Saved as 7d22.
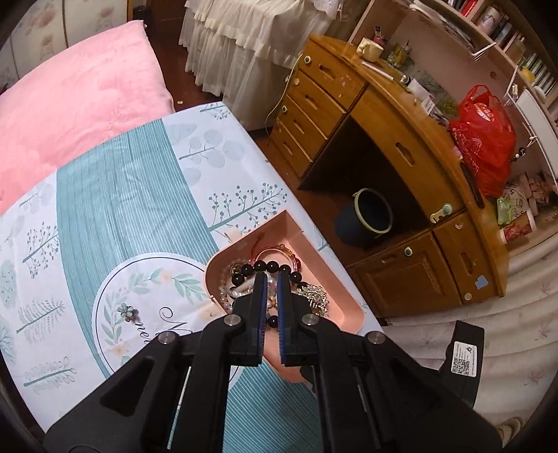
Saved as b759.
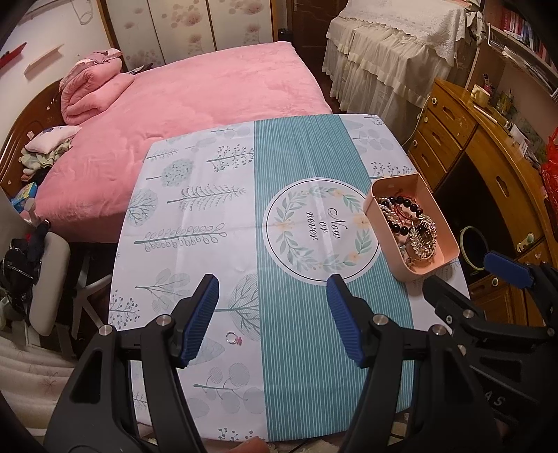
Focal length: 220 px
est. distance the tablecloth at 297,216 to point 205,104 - 79.0 cm.
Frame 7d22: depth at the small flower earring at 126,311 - 19.9 cm.
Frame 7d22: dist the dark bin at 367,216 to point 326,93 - 62.9 cm.
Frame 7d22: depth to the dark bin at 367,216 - 103.2 cm.
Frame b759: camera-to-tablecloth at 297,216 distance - 35.9 cm.
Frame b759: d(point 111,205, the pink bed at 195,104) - 57.6 cm.
